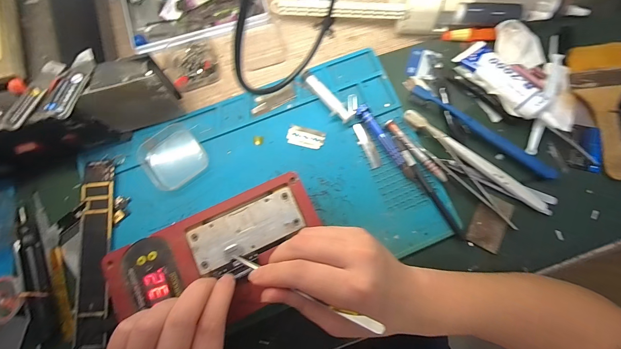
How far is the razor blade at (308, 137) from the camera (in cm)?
33.7
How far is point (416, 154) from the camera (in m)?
0.32
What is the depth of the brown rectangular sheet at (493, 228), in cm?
31.7
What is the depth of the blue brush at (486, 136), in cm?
33.6
